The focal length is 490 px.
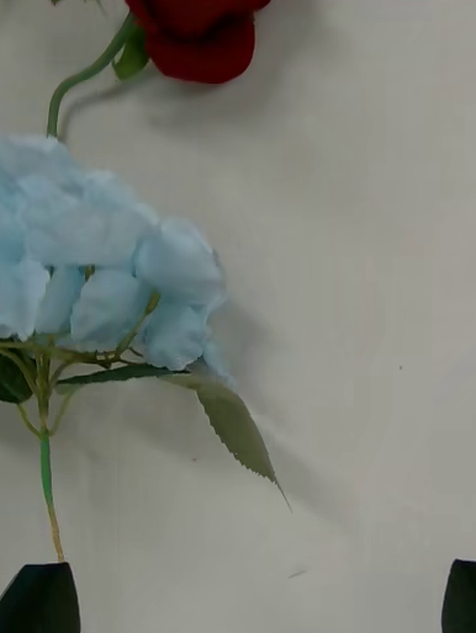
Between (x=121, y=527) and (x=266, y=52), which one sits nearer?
(x=266, y=52)

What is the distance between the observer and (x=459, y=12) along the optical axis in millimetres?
192

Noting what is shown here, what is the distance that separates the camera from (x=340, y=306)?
0.209 meters

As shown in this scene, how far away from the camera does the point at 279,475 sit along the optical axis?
8.70 inches

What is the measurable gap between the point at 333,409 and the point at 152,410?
87 millimetres

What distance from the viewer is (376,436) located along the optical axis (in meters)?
0.209

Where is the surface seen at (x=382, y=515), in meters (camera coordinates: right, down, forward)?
(0.064, 0.089, 0.210)

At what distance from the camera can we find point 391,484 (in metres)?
0.208

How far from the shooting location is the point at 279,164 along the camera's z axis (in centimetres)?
21.3

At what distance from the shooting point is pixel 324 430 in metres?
0.214

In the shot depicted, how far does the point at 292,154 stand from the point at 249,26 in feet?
0.176

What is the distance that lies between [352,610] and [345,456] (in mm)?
74

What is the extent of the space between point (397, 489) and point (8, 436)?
0.656ft

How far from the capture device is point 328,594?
21.8 centimetres

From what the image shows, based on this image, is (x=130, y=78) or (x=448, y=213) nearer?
(x=448, y=213)

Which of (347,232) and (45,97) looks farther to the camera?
(45,97)

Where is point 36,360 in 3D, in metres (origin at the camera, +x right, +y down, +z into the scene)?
(-0.088, 0.019, 0.213)
